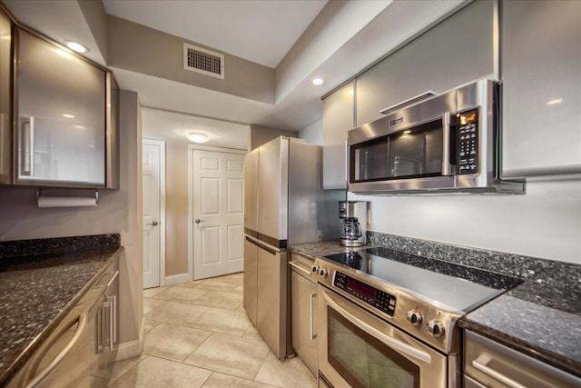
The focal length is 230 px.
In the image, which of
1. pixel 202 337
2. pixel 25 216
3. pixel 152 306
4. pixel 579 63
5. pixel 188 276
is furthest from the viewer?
pixel 188 276

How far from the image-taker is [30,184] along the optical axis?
3.95ft

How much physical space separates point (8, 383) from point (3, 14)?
5.01 feet

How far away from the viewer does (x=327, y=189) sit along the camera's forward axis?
77.4 inches

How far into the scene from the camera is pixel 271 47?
1867mm

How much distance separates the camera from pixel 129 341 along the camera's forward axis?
190 cm

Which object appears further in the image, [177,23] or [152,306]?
[152,306]

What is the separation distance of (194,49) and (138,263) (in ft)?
5.93

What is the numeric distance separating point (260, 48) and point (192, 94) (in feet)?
2.22

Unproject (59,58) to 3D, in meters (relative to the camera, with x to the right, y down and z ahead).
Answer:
(-1.32, -0.77, 1.32)

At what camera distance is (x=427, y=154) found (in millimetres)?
1119

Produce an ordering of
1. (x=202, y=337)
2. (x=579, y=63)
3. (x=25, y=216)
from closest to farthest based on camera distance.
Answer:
(x=579, y=63) → (x=25, y=216) → (x=202, y=337)

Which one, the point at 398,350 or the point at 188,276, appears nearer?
the point at 398,350

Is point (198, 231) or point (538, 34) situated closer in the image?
point (538, 34)

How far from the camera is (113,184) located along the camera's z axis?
173 cm

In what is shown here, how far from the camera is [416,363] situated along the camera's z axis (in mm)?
871

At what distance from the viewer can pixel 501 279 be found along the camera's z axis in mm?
1085

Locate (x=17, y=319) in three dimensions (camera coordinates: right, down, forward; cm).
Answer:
(-89, 41, 75)

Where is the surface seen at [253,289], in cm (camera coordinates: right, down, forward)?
(-36, 93, 225)

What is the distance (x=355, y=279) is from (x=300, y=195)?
2.81 feet

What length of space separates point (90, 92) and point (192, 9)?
0.85 metres

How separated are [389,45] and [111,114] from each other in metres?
1.93

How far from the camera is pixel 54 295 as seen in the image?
93 centimetres
